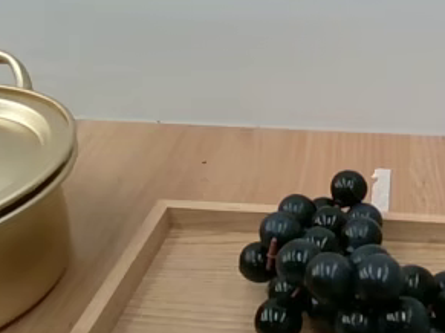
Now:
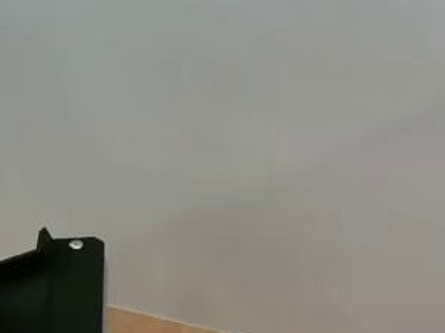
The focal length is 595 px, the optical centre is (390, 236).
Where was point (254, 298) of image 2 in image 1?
[164, 50]
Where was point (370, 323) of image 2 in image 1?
[308, 55]
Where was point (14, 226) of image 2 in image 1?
out of view
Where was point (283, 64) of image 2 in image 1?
out of view
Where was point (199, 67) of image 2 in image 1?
out of view
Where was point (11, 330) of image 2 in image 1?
out of view
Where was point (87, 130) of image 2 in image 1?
out of view
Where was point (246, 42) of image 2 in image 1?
out of view
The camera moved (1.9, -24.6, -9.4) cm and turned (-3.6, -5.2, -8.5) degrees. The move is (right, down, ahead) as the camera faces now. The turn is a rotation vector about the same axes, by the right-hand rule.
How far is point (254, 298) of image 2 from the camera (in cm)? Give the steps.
In image 1: (164, 50)
Lens distortion: small
With the camera's turn undone = (164, 50) rotated by (3.6, 5.2, 8.5) degrees = (251, -14)
Disparity in y = -14 − 298 = -312 px
Pixels from centre = -14 − 236 = -250 px
Depth = (focal length × move down − pixels from centre × move ahead) / disparity = (595 × (-24.6) − (-250) × (-9.4)) / (-312) = (-14637 − 2350) / (-312) = -16987 / (-312) = 54.4 cm
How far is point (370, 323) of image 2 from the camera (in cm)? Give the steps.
In image 1: (308, 55)
Lens distortion: small
With the camera's turn undone = (308, 55) rotated by (3.6, 5.2, 8.5) degrees = (392, 8)
Disparity in y = 8 − 323 = -315 px
Pixels from centre = 8 − 236 = -228 px
Depth = (focal length × move down − pixels from centre × move ahead) / disparity = (595 × (-24.6) − (-228) × (-9.4)) / (-315) = (-14637 − 2143.2) / (-315) = -16780.2 / (-315) = 53.3 cm
